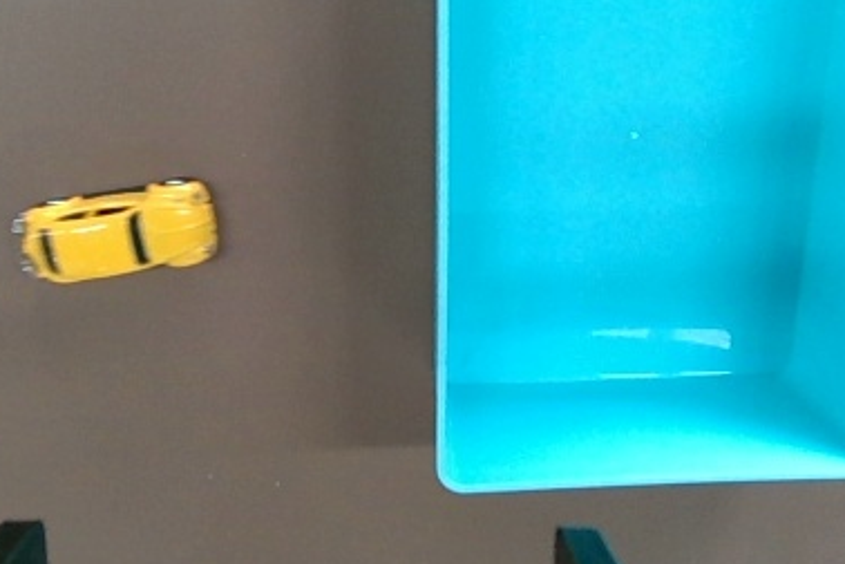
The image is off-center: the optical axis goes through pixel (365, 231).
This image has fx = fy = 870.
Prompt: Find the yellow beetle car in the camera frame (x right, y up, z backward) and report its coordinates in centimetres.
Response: (-13.6, -0.1, -45.1)

